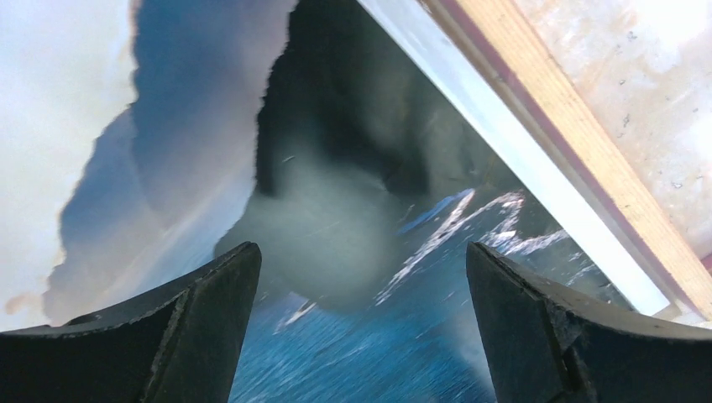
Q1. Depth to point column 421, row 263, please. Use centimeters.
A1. 19.9 centimeters.

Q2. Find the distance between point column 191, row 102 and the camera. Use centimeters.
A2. 15.5 centimeters.

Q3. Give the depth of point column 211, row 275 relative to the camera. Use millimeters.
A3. 103 millimeters.

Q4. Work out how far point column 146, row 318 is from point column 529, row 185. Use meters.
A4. 0.171 meters.

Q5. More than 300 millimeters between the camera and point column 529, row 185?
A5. No.

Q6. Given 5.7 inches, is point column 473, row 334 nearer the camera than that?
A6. No.

